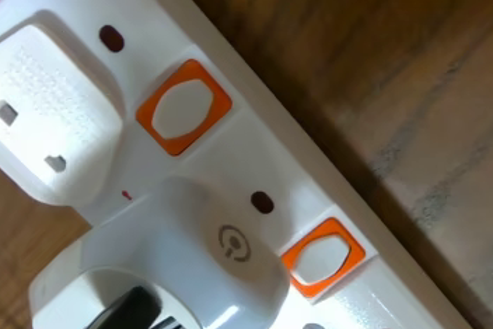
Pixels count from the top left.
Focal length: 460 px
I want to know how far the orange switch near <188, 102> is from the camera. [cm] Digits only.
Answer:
11.5
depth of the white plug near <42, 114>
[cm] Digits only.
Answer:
12.1
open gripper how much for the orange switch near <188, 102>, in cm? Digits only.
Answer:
1.6
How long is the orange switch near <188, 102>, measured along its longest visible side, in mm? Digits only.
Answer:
22
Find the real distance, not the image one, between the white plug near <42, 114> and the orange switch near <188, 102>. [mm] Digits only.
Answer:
41
